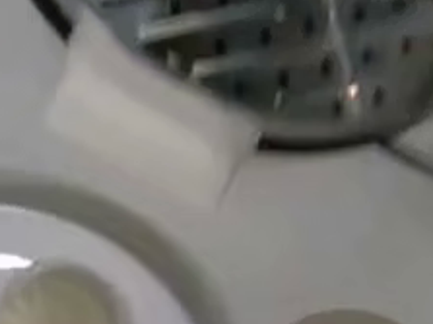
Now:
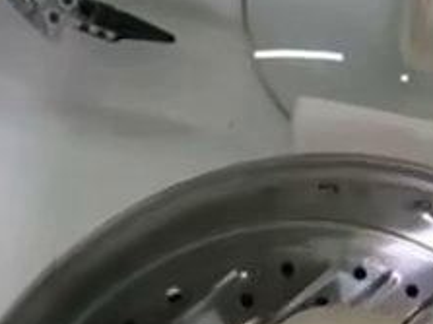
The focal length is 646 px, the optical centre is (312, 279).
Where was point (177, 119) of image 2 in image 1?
out of view
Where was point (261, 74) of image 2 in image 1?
out of view
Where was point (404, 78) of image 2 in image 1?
out of view
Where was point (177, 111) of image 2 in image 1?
out of view
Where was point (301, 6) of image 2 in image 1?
out of view
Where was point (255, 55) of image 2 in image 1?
out of view
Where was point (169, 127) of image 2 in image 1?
out of view
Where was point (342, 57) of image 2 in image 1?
out of view
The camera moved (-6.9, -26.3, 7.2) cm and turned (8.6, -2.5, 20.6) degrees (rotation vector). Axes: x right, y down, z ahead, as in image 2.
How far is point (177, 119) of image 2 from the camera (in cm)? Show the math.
Same point in image 1: out of view, so can't triangulate
Depth ≈ 46.2 cm
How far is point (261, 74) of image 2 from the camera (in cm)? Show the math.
Same point in image 1: out of view, so can't triangulate
Depth ≈ 48.3 cm
